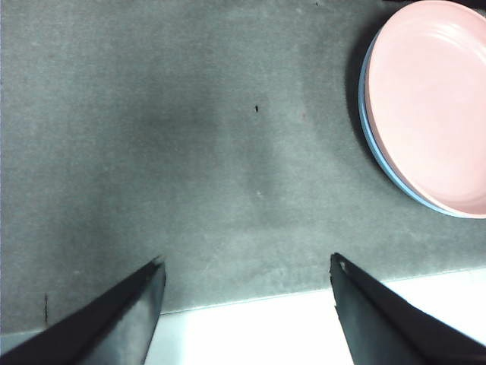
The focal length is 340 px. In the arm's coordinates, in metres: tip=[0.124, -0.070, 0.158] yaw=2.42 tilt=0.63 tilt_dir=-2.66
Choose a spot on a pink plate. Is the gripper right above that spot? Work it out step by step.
Pink plate: at (433, 98)
Going straight down, the gripper lands at: (201, 264)
Offset right in the picture ≈ 0.215 m
Offset up in the picture ≈ 0.153 m
Picture right, in the arm's axes = (cos(yaw), sin(yaw)) = (cos(2.42), sin(2.42)) = (-0.751, 0.661)
Picture up, in the arm's axes = (-sin(yaw), cos(yaw)) = (-0.661, -0.751)
Move = offset right × picture right + offset up × picture up = 0.215 × (-0.751, 0.661) + 0.153 × (-0.661, -0.751) = (-0.263, 0.027) m
New position = tip + move = (0.124, -0.070) + (-0.263, 0.027) = (-0.139, -0.043) m
Length of the move = √((-0.263)² + 0.027²) = 0.264 m
Lined up (within 0.02 m)? 0.264 ≥ 0.02, so no
